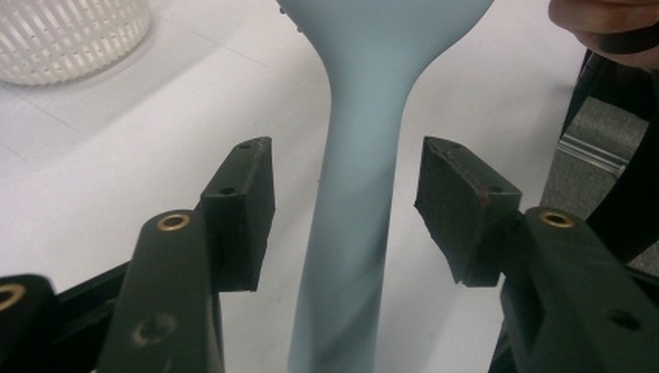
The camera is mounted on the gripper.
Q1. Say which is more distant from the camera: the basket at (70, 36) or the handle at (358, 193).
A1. basket

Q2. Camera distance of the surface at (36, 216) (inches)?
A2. 7

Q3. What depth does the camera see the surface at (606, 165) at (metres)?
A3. 1.15

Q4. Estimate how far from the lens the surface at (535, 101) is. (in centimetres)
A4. 26

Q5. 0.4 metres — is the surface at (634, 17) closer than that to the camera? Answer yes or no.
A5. Yes.

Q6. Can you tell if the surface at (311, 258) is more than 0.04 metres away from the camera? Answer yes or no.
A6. Yes.

